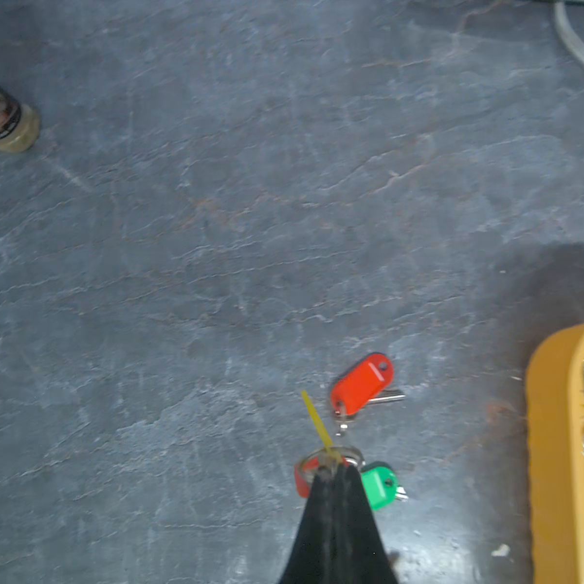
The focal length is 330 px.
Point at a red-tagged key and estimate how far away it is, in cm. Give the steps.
Pixel: (368, 378)
Edge pixels: (334, 408), (389, 360)
Span in pixels = √((389 - 334)² + (408 - 360)²) = 73 px
True span ≈ 4.9 cm
Distance = focal length · true span / span in pixels = 330 · 4.9 / 73 = 22.2 cm
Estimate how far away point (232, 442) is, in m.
0.225
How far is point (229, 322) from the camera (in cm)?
23.8
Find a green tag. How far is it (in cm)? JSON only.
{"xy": [378, 479], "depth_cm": 21.6}
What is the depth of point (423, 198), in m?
0.252
